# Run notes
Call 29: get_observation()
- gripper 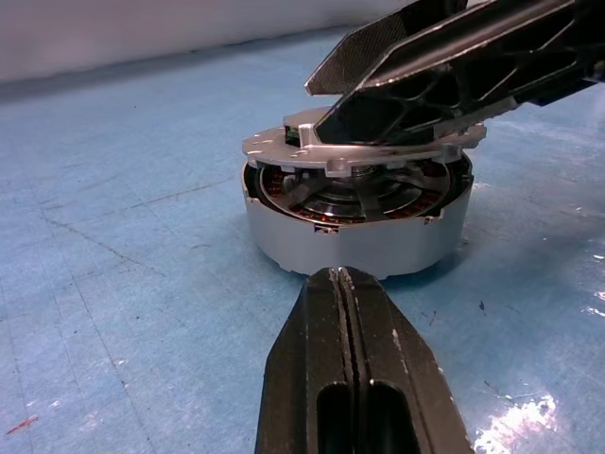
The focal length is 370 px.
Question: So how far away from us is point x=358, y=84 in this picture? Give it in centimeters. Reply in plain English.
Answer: From the lens, point x=358, y=84 is about 9.6 centimetres away.

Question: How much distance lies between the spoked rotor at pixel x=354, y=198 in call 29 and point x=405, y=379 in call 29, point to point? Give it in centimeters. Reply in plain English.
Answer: Point x=405, y=379 in call 29 lies at a distance from the spoked rotor at pixel x=354, y=198 in call 29 of about 8.0 centimetres.

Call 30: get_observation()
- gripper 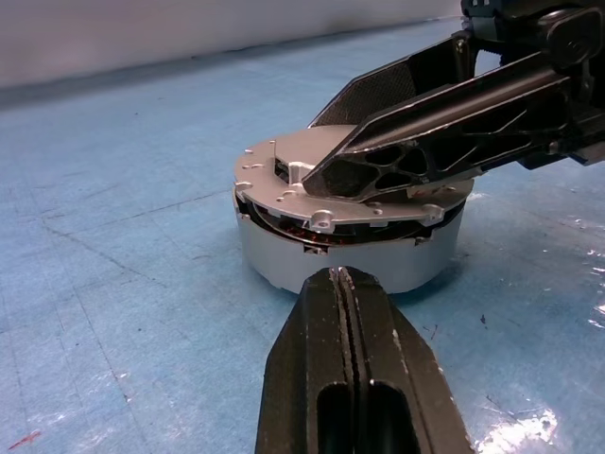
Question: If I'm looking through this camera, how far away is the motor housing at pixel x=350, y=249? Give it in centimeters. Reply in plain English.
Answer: The motor housing at pixel x=350, y=249 has a depth from the camera of 12.0 centimetres.

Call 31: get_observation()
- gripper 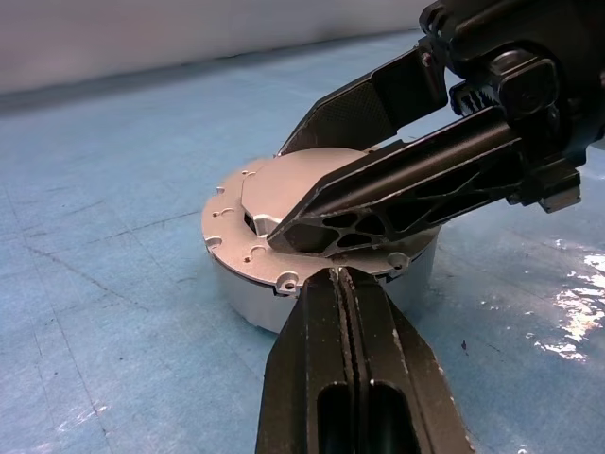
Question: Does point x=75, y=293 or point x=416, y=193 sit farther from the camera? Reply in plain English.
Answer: Depth comparison of point x=75, y=293 and point x=416, y=193: the farther is point x=75, y=293.

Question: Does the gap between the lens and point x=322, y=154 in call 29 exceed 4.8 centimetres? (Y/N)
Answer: Y

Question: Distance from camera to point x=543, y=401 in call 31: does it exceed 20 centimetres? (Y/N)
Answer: N

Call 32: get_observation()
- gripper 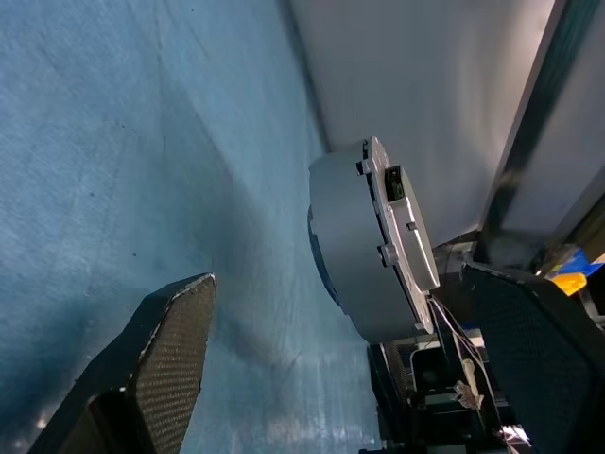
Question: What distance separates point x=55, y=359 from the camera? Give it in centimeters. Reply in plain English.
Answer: The distance between the lens and point x=55, y=359 is 8.6 centimetres.

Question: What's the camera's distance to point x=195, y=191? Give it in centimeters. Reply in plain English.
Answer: Point x=195, y=191 sits 17.2 centimetres from the camera.

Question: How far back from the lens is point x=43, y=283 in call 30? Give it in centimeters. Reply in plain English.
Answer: In camera coordinates, point x=43, y=283 in call 30 has a depth of 15.5 centimetres.

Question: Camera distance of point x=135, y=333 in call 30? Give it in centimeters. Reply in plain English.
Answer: The distance from the camera to point x=135, y=333 in call 30 comes out to 13.1 centimetres.

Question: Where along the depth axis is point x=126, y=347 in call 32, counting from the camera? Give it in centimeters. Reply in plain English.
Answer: Looking through the camera, point x=126, y=347 in call 32 is about 6.7 centimetres away.

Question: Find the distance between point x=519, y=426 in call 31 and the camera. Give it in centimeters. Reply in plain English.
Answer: The scene depth at point x=519, y=426 in call 31 is 10.9 centimetres.

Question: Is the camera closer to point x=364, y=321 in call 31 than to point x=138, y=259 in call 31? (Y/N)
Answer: Y

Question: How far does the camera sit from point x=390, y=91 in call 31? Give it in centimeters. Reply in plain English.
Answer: Along the camera's viewing axis, point x=390, y=91 in call 31 is 14.7 centimetres out.

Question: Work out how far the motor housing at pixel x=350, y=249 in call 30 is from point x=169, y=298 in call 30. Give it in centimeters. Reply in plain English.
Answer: The distance separating the motor housing at pixel x=350, y=249 in call 30 and point x=169, y=298 in call 30 is roughly 7.5 centimetres.

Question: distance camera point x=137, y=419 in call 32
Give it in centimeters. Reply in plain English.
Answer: Point x=137, y=419 in call 32 lies at roughly 6.2 centimetres from the camera.

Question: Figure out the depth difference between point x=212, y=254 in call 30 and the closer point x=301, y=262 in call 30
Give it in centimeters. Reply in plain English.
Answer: Compared with point x=301, y=262 in call 30, point x=212, y=254 in call 30 is farther from the lens by 4.3 centimetres.

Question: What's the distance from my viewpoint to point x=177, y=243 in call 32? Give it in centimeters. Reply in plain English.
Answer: The scene depth at point x=177, y=243 in call 32 is 14.9 centimetres.

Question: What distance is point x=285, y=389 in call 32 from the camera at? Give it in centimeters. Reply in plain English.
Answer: The depth of point x=285, y=389 in call 32 is 23.3 centimetres.

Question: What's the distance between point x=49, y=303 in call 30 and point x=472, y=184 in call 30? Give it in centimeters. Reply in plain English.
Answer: Point x=49, y=303 in call 30 and point x=472, y=184 in call 30 sit about 16.7 centimetres from each other.

